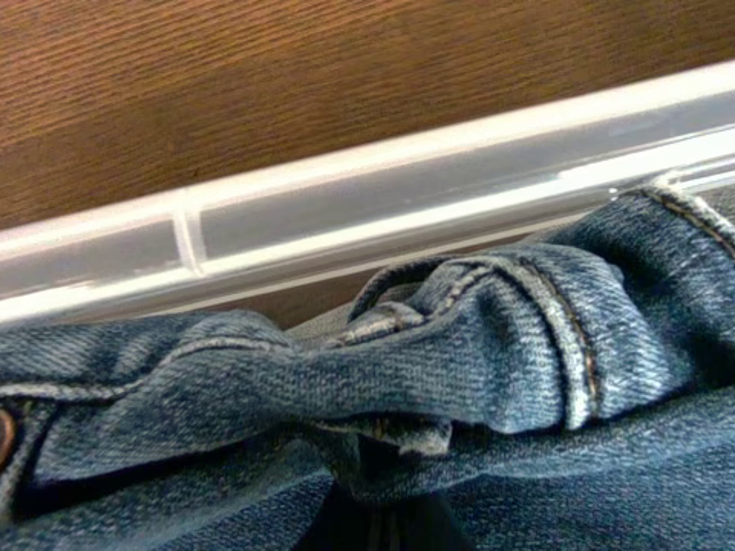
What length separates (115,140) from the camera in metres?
0.185

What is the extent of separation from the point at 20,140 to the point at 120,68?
0.148 feet

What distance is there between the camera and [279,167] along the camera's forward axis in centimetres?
17.3

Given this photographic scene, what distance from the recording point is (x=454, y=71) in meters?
0.179

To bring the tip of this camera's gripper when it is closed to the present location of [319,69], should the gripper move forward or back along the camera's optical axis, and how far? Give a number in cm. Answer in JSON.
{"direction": "forward", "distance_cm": 8.5}

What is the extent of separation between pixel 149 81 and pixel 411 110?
0.312 feet

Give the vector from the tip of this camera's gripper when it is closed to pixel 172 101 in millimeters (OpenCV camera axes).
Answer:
(-74, -97, 88)

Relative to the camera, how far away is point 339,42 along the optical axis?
0.180 meters

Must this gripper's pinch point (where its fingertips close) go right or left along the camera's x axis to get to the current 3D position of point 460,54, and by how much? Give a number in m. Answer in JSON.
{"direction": "right", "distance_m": 0.030}

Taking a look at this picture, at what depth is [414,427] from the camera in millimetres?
79

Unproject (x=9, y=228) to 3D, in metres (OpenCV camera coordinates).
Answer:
(-0.129, -0.017, 0.184)

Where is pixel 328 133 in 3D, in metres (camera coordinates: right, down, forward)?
(-0.014, -0.051, 0.181)

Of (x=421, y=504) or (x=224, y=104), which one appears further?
(x=224, y=104)

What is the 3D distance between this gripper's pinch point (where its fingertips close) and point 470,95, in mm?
135

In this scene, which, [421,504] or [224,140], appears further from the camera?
[224,140]

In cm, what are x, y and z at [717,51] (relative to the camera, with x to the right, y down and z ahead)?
(12.8, -8.2, 17.5)

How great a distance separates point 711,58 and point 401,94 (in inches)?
4.49

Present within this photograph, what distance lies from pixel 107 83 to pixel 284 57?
0.064 m

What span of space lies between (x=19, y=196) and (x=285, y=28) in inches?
4.54

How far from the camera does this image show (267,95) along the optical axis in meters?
0.182

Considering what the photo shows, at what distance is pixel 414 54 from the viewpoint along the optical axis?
17.9cm

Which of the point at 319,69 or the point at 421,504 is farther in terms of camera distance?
the point at 319,69

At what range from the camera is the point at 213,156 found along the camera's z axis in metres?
0.184

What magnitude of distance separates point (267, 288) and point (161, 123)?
2.85 inches

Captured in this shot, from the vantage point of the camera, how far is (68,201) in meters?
0.187
